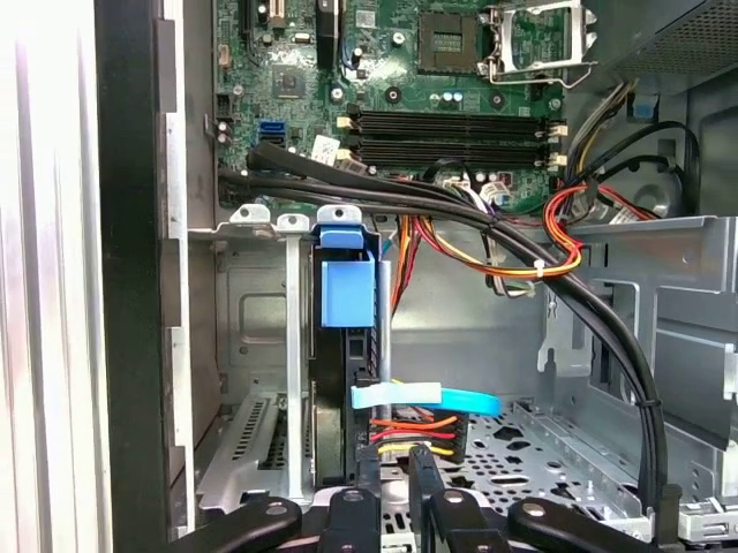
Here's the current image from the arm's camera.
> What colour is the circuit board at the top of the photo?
Green
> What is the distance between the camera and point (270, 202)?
12.4 in
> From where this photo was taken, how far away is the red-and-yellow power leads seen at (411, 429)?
7.9 in
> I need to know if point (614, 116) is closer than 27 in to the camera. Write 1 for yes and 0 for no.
1
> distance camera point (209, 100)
11.6 in
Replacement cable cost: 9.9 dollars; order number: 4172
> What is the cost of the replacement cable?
9.9 dollars
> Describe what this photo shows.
It looks down into an open computer case, with a circuit board at the top and a metal chassis below. Black cables and coloured wires run through the case, and there is a bay with a bright plastic latch in the middle. Dark gripper parts are visible along the bottom edge.
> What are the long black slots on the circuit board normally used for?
They hold memory modules for the computer.
